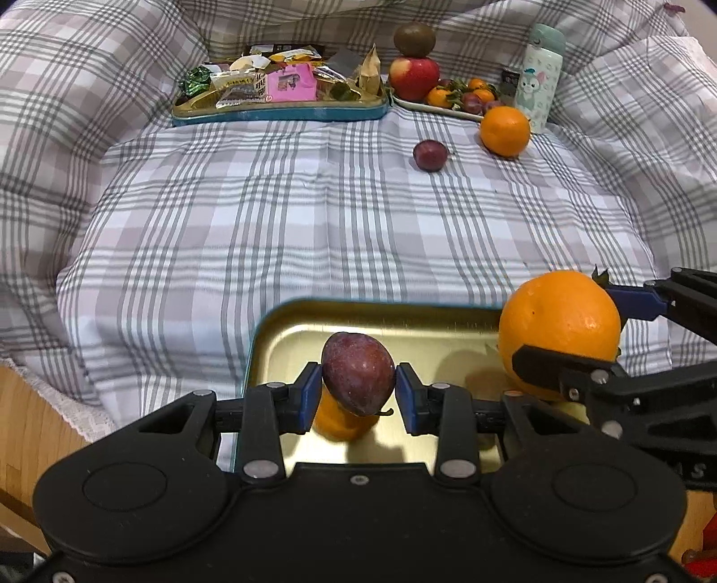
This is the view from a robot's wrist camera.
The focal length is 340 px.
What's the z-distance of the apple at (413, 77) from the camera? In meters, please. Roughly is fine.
Approximately 0.41 m.
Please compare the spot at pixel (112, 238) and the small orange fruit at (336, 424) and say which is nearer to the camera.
The small orange fruit at (336, 424), it seems.
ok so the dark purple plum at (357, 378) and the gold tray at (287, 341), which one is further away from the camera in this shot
That's the gold tray.
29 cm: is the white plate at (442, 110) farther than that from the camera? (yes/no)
Yes
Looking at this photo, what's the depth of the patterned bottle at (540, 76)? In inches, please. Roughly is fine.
It's about 15 in away.
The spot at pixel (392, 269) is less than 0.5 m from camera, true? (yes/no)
Yes
